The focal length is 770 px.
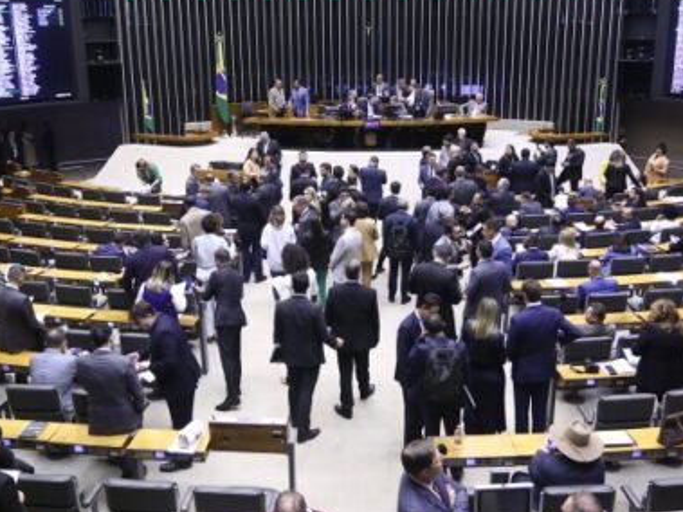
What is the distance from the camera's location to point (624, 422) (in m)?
5.72

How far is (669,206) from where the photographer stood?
34.6ft

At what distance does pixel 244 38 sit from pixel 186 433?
1675 centimetres

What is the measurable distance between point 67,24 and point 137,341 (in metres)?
11.8

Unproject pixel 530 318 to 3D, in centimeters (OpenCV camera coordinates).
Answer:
(143, 47, 578)

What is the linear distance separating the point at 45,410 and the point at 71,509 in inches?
54.7

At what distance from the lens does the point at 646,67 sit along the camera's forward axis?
1809 centimetres

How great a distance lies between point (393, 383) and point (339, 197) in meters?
2.92

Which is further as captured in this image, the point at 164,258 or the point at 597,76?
the point at 597,76

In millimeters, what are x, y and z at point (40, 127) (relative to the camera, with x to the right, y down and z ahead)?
(-7480, -3213, 19375)

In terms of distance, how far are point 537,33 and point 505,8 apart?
1081 mm

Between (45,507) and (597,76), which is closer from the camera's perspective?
(45,507)

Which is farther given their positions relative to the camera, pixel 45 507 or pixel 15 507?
pixel 45 507

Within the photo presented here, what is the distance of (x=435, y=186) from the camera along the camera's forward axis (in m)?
9.68

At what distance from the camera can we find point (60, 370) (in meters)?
6.20

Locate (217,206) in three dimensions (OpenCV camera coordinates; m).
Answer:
(-1.72, -0.69, 10.71)

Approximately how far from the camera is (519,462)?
16.7ft

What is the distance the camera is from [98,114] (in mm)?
20674

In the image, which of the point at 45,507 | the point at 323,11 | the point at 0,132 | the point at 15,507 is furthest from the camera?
the point at 323,11

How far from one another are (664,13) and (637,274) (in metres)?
8.70

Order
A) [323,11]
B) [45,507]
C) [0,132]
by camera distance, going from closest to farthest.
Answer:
[45,507]
[0,132]
[323,11]

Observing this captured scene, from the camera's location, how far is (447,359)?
17.4ft

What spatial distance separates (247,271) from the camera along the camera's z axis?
1070cm
